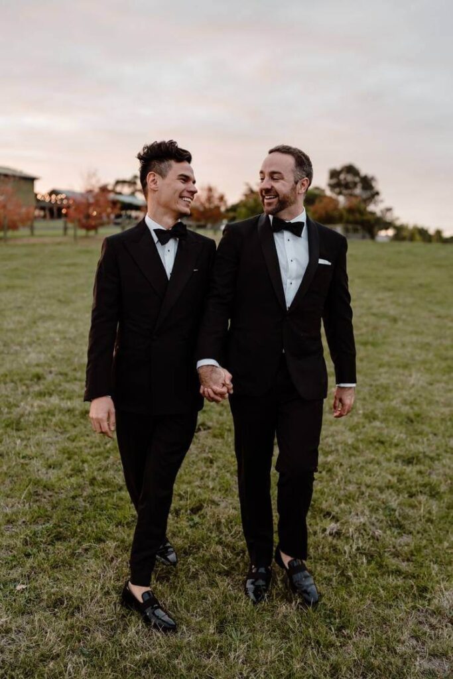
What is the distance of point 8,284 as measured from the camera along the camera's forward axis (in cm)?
1844

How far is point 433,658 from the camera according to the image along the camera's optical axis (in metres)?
3.11

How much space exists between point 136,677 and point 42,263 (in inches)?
968

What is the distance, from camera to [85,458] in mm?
5543

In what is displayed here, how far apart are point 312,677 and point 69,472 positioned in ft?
9.85

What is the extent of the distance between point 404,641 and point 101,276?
8.81 feet

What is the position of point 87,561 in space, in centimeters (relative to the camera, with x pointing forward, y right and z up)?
(389, -95, -151)

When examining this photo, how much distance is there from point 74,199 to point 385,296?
31918 millimetres

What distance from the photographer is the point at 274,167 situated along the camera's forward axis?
11.1 feet

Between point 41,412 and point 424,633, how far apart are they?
492cm

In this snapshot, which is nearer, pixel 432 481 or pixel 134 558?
pixel 134 558

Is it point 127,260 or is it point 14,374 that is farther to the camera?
point 14,374

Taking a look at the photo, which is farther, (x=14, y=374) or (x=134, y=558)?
(x=14, y=374)

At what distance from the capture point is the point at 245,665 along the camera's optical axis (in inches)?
118

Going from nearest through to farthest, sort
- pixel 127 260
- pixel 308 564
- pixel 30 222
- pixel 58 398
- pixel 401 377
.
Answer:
1. pixel 127 260
2. pixel 308 564
3. pixel 58 398
4. pixel 401 377
5. pixel 30 222

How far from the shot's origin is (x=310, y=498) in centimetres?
365

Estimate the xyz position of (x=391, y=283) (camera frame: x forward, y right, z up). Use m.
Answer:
(22.30, 6.45, 2.19)

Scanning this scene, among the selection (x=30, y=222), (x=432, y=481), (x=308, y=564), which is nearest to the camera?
(x=308, y=564)

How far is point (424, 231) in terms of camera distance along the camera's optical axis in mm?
57125

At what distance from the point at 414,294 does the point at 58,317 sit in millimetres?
12278

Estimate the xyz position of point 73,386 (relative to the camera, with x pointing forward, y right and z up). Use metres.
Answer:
(7.89, -2.11, -0.66)

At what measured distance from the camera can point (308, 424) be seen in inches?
138

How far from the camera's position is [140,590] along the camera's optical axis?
3352 mm
